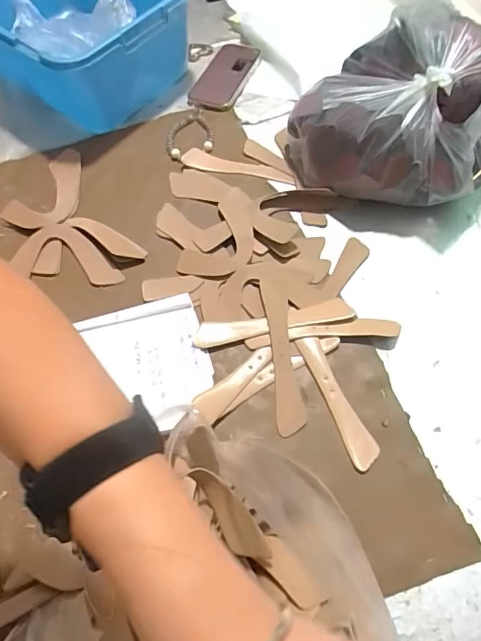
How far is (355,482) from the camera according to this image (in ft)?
1.590

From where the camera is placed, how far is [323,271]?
60.3 cm

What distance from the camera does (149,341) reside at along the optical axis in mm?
557

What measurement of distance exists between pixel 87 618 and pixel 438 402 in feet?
1.321

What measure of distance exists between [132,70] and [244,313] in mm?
405

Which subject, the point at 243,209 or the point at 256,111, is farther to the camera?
the point at 256,111

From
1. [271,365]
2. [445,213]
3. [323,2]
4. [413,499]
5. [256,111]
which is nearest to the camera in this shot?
[413,499]

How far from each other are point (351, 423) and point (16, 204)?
0.542 meters

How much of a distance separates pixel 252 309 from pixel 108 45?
0.406 meters

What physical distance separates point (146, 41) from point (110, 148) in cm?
15.9

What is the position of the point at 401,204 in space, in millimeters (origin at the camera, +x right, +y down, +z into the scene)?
(224, -161, 633)

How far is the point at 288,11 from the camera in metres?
0.854

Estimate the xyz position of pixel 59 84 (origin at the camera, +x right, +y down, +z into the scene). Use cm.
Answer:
(-28.2, -36.8, 71.2)

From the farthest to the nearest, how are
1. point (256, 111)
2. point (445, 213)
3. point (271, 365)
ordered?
point (256, 111) > point (445, 213) > point (271, 365)

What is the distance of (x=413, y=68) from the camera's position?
577 millimetres

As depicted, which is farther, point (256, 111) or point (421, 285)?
point (256, 111)

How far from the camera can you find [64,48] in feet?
2.204

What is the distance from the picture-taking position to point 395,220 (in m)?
0.634

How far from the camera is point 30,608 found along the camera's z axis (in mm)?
385

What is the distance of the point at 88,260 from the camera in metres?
0.616

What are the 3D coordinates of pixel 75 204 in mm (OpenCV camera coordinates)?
(-234, -165, 655)

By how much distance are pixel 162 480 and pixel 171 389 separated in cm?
30.7
